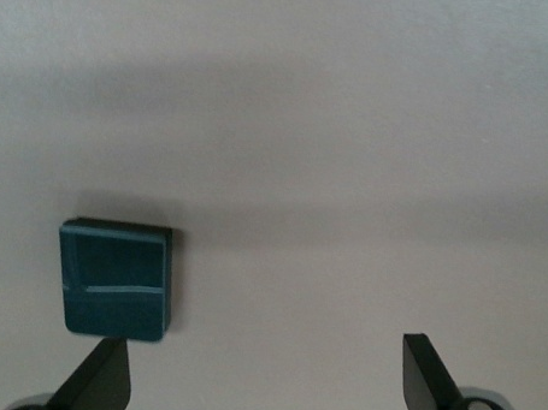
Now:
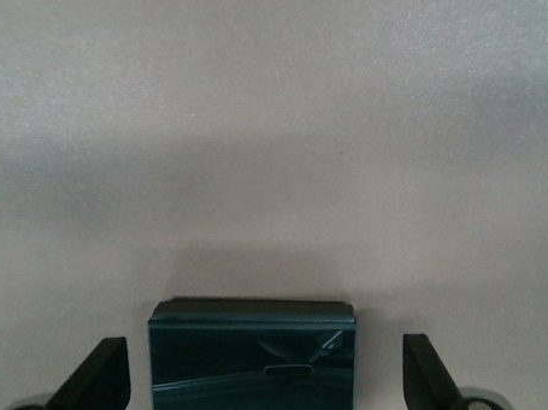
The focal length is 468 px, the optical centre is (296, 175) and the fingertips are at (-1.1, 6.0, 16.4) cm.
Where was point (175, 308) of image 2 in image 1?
[75, 222]
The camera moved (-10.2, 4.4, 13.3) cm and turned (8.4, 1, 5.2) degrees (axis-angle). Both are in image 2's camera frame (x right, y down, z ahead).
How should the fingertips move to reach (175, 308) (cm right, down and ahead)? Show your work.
Same point in image 1: (75, 222)
Lens distortion: small
With the camera's turn undone = (75, 222) rotated by (-8.4, -1, -5.2) degrees = (67, 315)
Parallax in x = 67 - 175 = -108 px
Pixels from centre = 67 - 296 = -229 px
Depth = (focal length * move right - pixels from centre * move ahead) / parallax = (468 * (-10.2) - (-229) * 13.3) / (-108) = (-4773.6 - (-3045.7)) / (-108) = -1727.9 / (-108) = 16.0 cm
Right of the camera = (x - centre x) * depth / focal length = (175 - 296) * 16.0 / 468 = -4.1 cm
Down from the camera = (y - centre y) * depth / focal length = (308 - 175) * 16.0 / 468 = 4.5 cm
From the fingertips = (right, down, depth) - fingertips = (-4.1, 4.5, 16.0) - (-1.1, 6.0, 16.4) = (-3.0, -1.5, -0.4) cm
Is that point where the fingertips would close? maybe
